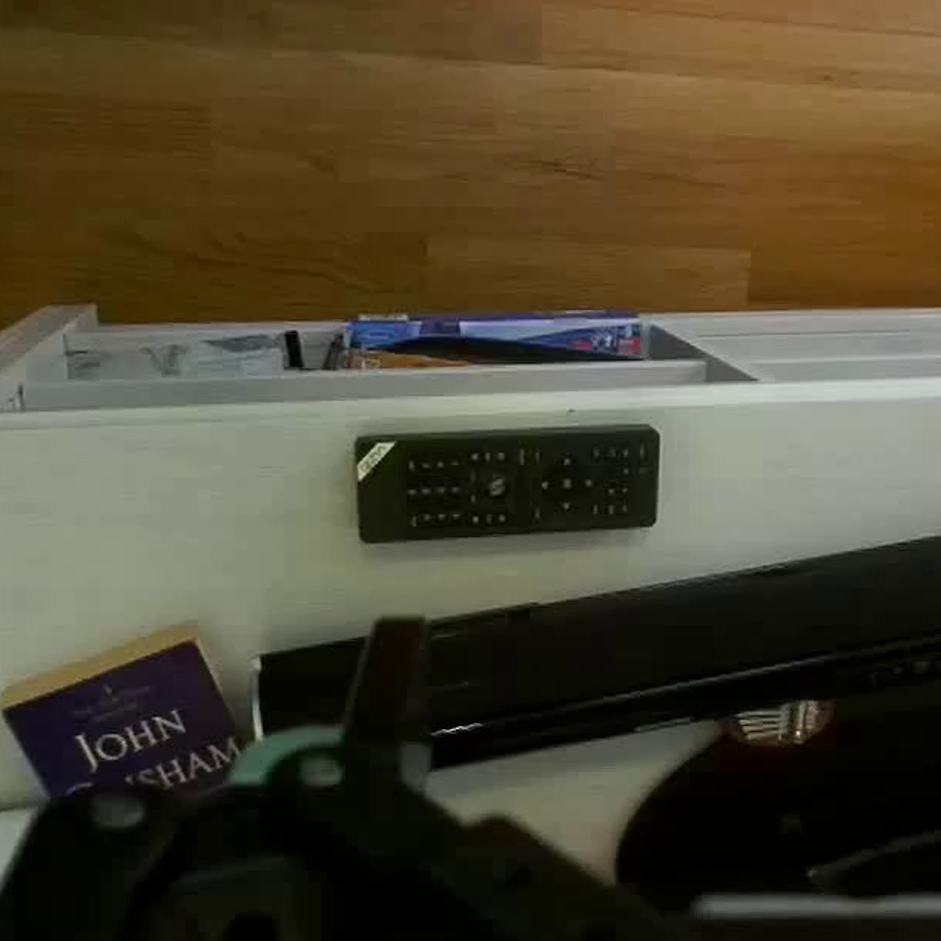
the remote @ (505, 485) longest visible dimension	0.159 m
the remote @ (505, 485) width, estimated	0.056 m
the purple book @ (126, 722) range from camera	0.585 m
